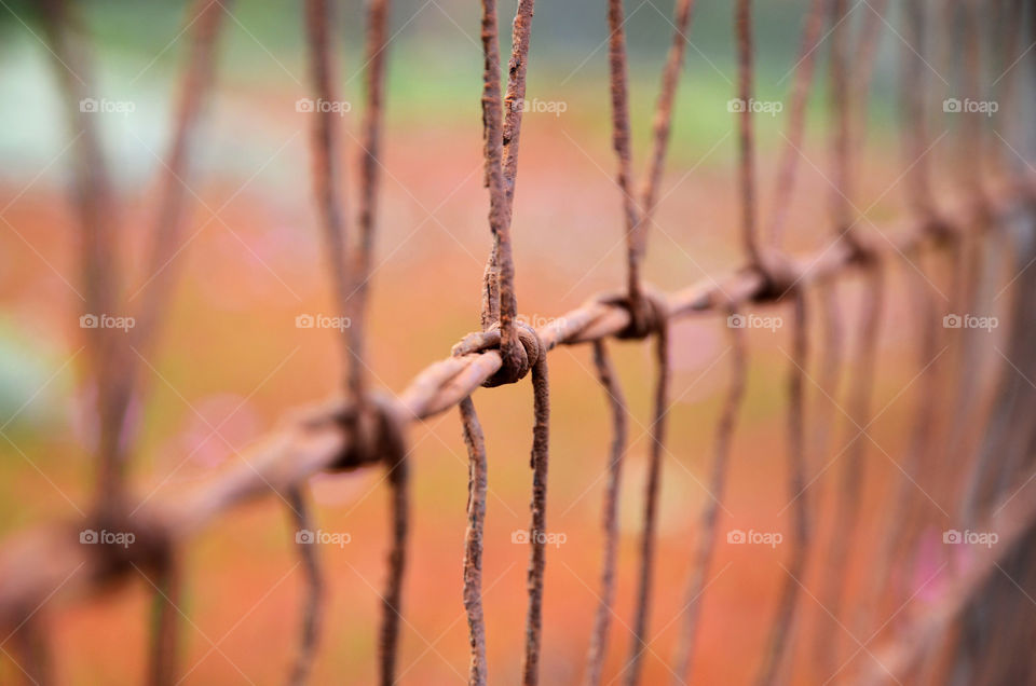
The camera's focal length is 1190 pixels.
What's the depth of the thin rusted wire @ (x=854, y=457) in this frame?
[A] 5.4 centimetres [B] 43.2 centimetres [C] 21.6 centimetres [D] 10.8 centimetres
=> B
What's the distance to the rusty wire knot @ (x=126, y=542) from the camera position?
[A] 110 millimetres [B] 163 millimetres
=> B
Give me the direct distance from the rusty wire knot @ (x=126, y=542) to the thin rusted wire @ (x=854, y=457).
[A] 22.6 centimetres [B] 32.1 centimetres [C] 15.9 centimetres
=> B
